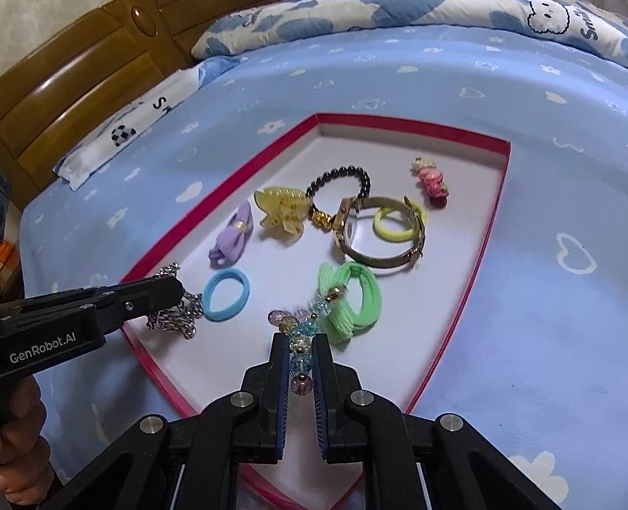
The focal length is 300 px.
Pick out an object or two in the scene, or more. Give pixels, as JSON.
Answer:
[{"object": "green hair tie", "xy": [351, 301]}, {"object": "bead bracelet", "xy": [300, 335]}]

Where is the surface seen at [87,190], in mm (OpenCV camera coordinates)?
(-521, -156, 523)

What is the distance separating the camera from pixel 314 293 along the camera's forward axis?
181 millimetres

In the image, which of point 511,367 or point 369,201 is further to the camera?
point 369,201

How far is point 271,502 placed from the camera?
0.275 feet

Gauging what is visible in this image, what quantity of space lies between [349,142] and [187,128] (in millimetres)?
399

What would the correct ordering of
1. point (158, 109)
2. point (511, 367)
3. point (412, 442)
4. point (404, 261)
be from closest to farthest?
point (412, 442)
point (511, 367)
point (404, 261)
point (158, 109)

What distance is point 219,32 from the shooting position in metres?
0.975

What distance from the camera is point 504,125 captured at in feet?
0.809

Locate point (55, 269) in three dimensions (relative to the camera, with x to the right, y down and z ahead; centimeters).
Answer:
(-40.1, 1.8, 32.7)

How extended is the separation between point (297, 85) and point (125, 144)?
1.704ft

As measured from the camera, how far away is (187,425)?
66mm

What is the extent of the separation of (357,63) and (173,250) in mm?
492

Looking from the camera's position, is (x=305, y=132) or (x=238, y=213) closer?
(x=238, y=213)

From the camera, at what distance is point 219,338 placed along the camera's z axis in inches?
6.93

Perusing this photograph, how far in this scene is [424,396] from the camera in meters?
0.122

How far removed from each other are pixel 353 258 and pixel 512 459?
0.146 metres

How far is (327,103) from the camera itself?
0.384m
